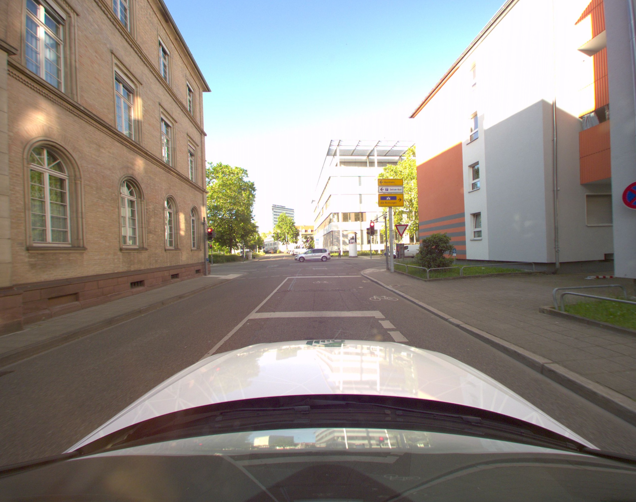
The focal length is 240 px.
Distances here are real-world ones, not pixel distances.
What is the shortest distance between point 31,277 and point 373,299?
875 centimetres

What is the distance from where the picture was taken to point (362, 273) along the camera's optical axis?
14573 mm

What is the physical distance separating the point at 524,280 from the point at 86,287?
14.4 meters

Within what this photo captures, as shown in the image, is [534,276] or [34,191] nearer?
[34,191]

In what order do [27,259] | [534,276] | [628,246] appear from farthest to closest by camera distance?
1. [534,276]
2. [27,259]
3. [628,246]

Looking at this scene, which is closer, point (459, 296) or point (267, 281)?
point (459, 296)

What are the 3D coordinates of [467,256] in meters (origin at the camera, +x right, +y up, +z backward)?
(8.70, -0.38, -14.25)

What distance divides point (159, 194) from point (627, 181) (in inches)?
624

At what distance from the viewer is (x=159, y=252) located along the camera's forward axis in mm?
11205

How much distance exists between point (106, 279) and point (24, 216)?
284cm

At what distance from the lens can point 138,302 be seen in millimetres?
7802

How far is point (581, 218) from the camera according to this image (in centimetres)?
991

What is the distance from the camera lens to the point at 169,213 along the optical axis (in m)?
12.9

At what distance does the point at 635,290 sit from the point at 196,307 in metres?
11.0

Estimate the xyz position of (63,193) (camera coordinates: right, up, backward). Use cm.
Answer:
(-768, 164, -706)

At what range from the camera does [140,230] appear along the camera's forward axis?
32.9 ft

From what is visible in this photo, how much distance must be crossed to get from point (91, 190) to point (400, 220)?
3321 centimetres

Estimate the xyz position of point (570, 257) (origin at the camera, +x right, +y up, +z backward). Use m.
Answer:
(10.29, -0.32, -9.86)

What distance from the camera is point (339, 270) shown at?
1724 centimetres

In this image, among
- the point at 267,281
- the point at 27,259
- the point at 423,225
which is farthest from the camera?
the point at 423,225

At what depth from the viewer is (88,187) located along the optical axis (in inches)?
291

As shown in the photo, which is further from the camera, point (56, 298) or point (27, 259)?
point (56, 298)

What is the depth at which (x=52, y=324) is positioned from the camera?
5.55 meters
